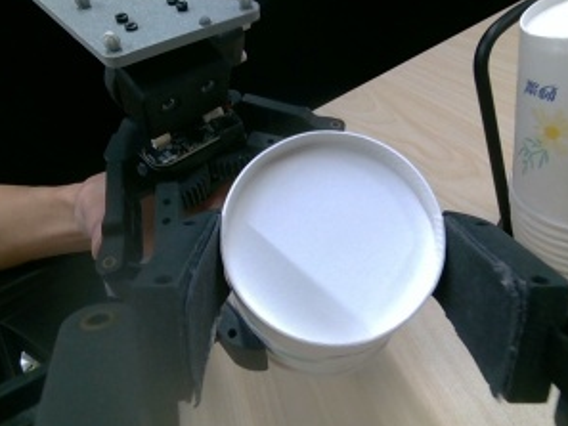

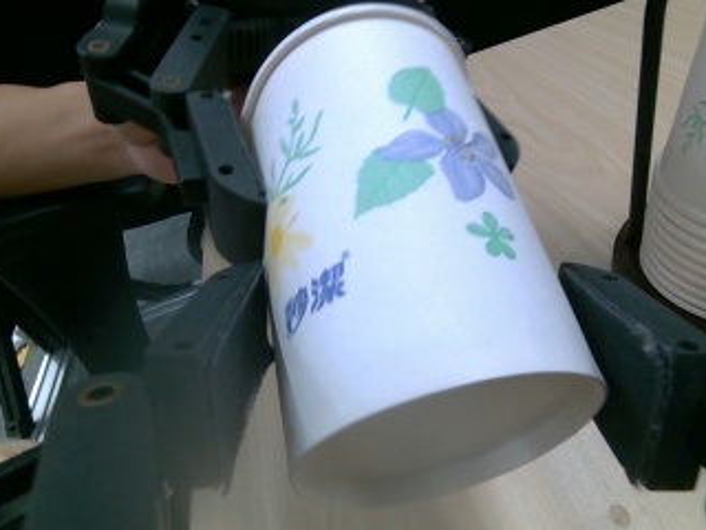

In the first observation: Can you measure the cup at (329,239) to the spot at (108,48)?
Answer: Approximately 11.7 centimeters.
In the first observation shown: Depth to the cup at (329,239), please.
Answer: It's 9.0 centimeters away.
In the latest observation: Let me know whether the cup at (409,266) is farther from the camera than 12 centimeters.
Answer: No
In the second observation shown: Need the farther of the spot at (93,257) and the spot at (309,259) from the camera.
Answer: That would be the spot at (93,257).
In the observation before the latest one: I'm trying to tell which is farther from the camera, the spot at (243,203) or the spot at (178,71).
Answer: That would be the spot at (178,71).
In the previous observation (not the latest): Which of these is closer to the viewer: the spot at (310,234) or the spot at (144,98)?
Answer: I'd say the spot at (310,234).
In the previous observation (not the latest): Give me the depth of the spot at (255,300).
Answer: The spot at (255,300) sits about 8.5 centimeters away.
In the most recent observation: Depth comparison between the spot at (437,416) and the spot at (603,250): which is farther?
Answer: The farther one is the spot at (603,250).
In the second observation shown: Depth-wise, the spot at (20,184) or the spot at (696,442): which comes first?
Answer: Closer: the spot at (696,442)
